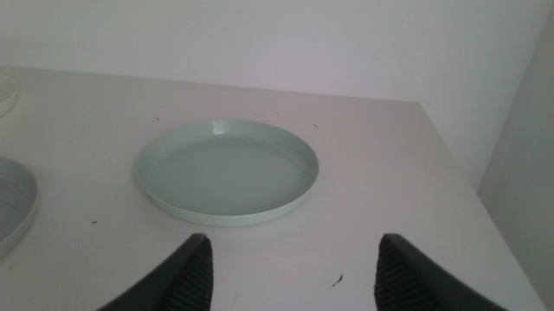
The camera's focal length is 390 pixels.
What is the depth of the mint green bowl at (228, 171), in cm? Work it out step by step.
Physical size ≈ 18.0 cm
Opposite edges: (137, 173), (317, 173)
Size in pixels = 317 − 137 = 180 px
Depth = focal length × physical size / size in pixels = 390 × 18.0 / 180 = 39.0 cm
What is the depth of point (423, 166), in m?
0.452
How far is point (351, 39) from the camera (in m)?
0.577
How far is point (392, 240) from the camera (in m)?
0.109
